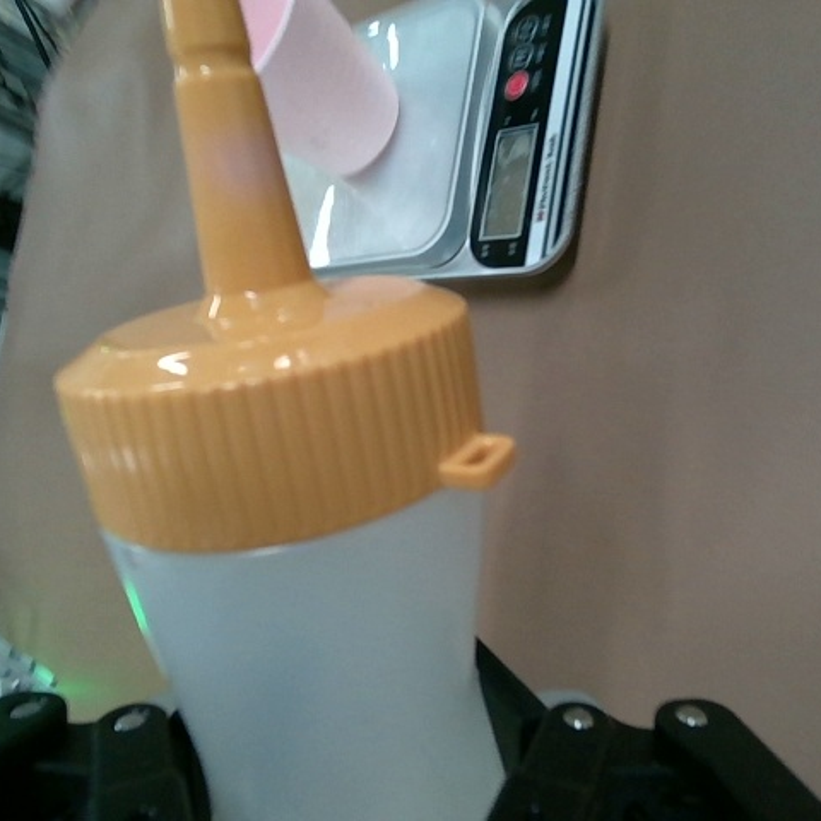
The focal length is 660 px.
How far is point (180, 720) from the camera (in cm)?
10.9
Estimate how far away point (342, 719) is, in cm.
9.1
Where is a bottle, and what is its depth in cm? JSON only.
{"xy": [286, 457], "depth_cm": 7.5}
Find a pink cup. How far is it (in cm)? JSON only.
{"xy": [332, 98], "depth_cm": 30.2}
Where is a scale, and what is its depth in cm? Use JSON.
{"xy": [469, 195], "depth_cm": 31.6}
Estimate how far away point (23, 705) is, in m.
0.103
